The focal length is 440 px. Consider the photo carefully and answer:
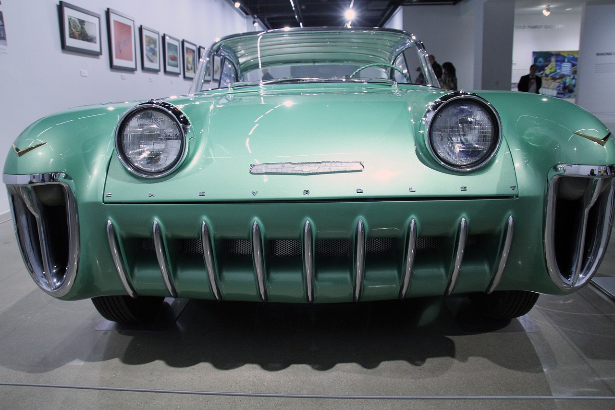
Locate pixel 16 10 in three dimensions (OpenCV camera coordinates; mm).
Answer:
(-2476, -1654, 3719)

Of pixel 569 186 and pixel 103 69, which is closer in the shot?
pixel 569 186

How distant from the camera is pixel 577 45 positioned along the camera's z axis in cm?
991

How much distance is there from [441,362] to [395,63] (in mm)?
1811

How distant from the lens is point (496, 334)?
5.27ft

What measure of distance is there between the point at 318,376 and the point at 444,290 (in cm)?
47

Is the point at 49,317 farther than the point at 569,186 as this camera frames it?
Yes

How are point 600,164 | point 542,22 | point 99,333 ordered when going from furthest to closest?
point 542,22
point 99,333
point 600,164

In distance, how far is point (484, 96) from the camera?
145 centimetres

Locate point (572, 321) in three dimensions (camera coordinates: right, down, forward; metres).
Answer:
(1.04, 0.46, 1.72)

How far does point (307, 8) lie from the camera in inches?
487

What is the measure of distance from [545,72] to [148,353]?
1135 centimetres

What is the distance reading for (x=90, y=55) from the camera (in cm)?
483

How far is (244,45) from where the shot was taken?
8.52 feet

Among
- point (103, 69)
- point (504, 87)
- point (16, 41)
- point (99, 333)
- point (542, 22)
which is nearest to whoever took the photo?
point (99, 333)

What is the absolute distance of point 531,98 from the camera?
4.62 feet

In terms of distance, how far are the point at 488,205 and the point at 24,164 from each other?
1.32 metres

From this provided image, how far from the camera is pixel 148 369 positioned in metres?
1.43

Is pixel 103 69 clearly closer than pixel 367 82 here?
No

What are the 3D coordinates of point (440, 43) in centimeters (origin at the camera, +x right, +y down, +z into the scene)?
(307, -370, 1007)

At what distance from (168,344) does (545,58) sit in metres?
11.2

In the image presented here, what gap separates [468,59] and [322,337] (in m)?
10.3

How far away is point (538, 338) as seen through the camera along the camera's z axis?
159 centimetres
